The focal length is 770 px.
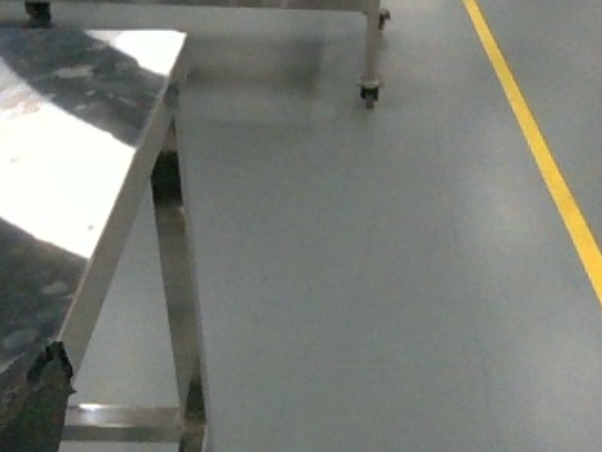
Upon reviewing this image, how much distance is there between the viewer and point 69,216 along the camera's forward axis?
0.519m

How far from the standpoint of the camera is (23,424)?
0.283 feet

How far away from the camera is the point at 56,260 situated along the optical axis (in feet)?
1.559

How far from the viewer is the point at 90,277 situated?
1.539 ft

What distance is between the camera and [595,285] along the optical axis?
5.805 feet

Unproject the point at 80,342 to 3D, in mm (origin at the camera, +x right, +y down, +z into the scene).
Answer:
(-127, 67, 448)

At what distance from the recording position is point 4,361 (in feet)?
1.316

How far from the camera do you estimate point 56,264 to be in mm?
471

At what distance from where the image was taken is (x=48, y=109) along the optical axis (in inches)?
26.06

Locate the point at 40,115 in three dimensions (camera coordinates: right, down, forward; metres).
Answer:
(-0.223, -0.095, 0.654)

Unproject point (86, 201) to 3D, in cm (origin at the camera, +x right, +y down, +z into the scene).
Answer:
(-14.9, -1.7, 53.4)

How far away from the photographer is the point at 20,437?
0.086 metres
